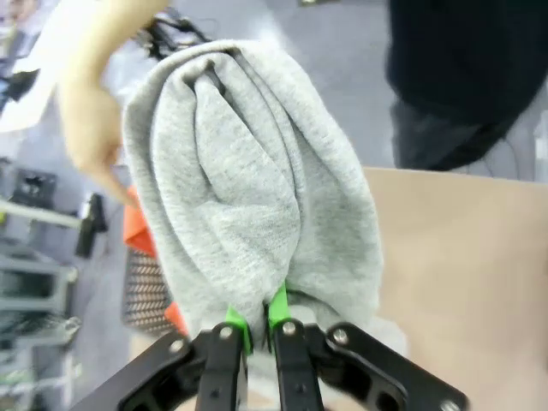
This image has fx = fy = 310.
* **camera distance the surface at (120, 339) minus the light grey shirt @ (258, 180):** 1573mm
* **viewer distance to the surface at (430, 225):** 466mm
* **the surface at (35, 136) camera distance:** 2594mm
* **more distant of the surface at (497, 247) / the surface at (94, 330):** the surface at (94, 330)
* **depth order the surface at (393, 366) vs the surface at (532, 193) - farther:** the surface at (532, 193)
